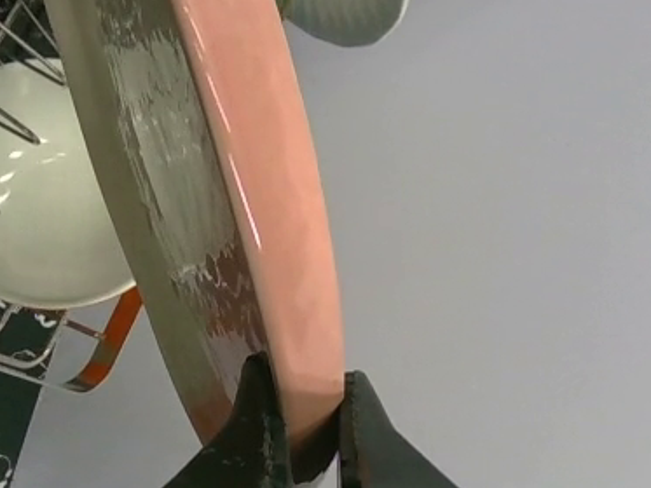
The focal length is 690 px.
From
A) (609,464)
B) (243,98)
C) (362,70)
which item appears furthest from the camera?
(362,70)

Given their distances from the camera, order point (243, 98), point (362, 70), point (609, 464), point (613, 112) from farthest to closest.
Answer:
point (362, 70), point (613, 112), point (609, 464), point (243, 98)

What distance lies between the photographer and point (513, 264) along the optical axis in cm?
41.5

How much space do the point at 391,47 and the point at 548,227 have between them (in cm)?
15.4

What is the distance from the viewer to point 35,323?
46.3cm

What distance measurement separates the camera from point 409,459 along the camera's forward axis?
9.1 cm

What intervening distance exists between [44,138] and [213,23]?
255 millimetres

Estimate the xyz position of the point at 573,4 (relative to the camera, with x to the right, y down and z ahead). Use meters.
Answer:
(0.151, -0.146, 0.427)

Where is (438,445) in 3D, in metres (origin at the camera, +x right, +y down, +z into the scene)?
(0.069, 0.123, 0.411)

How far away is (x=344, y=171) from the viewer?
452 mm

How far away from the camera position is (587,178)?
0.410 m

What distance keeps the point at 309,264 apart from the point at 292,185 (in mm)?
12

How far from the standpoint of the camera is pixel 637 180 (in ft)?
1.320

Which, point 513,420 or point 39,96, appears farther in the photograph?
point 513,420

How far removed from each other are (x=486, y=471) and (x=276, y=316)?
1.133 feet

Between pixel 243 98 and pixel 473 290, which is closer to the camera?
pixel 243 98

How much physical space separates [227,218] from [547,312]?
345 millimetres

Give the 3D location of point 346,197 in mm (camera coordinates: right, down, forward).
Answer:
(14, -30, 449)

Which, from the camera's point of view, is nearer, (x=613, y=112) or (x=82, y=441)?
(x=613, y=112)

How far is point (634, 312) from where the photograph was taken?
1.288ft

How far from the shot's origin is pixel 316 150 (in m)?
0.459

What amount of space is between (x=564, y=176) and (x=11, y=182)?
0.997ft

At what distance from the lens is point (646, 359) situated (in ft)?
1.271
